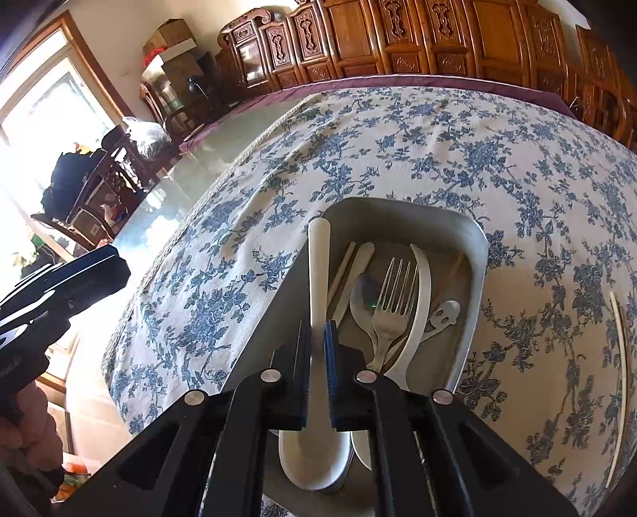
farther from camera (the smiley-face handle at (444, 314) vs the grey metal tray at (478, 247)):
The smiley-face handle.
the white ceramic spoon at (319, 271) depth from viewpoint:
14.4 centimetres.
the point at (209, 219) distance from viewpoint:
34.8 centimetres.
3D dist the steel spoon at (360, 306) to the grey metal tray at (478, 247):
9.7 centimetres.
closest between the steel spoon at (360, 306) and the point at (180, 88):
The steel spoon at (360, 306).
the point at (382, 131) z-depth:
33.1 centimetres.
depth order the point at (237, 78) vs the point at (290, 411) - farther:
The point at (237, 78).
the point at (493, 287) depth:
16.0 centimetres.
